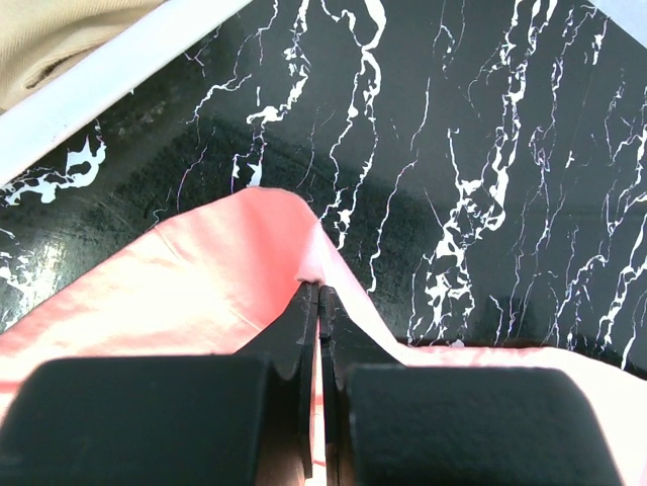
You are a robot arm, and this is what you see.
Prompt: Looking at this photo, what's the depth of the spot at column 111, row 234? Tell me briefly.
Response: The depth of the spot at column 111, row 234 is 21.4cm.

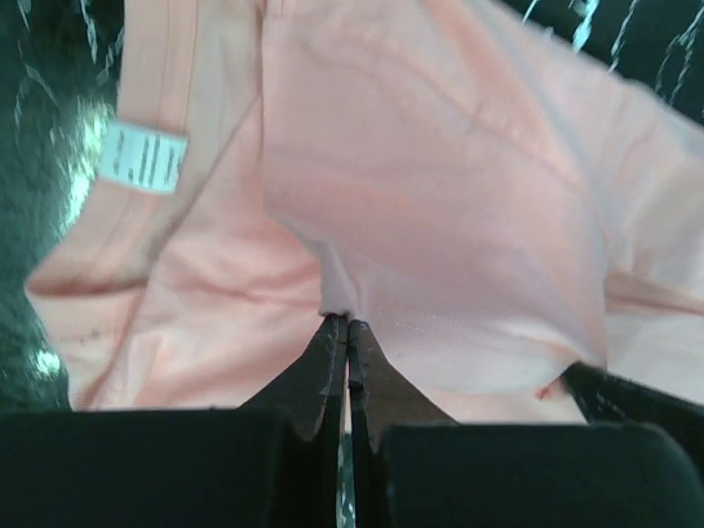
Prompt: Looking at this photo, what's the depth of the spot at column 159, row 152? Tell me briefly.
Response: The depth of the spot at column 159, row 152 is 21.2cm.

